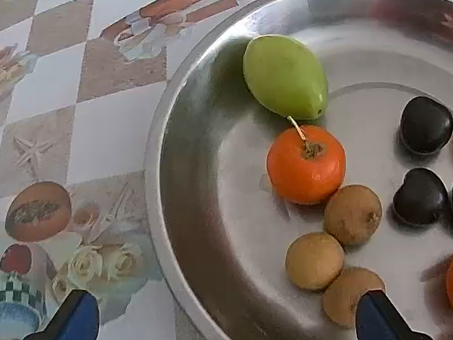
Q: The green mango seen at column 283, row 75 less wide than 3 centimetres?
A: Nope
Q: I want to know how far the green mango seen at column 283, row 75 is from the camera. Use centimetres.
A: 17
